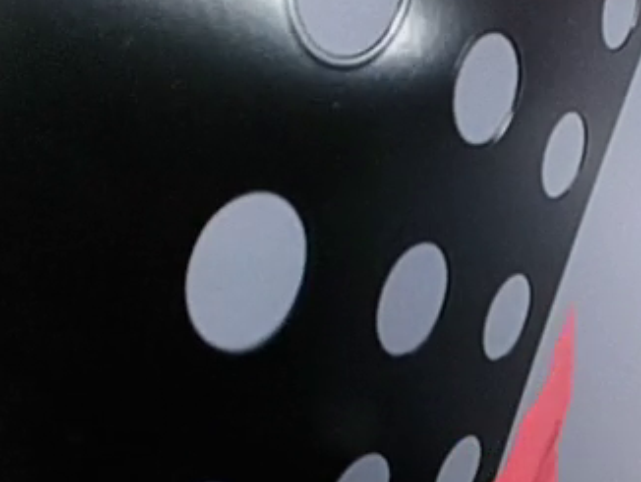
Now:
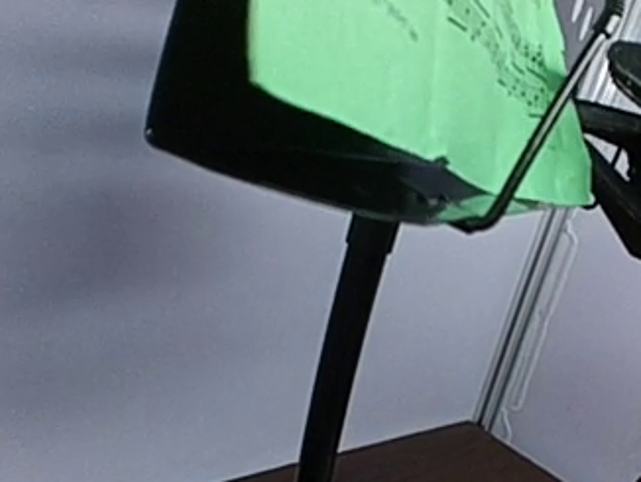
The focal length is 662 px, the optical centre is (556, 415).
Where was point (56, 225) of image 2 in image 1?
out of view
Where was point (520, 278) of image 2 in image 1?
hidden
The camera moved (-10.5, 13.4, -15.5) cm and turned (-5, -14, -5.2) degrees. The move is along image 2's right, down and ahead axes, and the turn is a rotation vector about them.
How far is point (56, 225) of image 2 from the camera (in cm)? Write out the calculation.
Same point in image 1: out of view, so can't triangulate
Depth ≈ 43.2 cm
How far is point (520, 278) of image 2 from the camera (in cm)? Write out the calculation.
Same point in image 1: hidden, so can't triangulate
Depth ≈ 104.0 cm
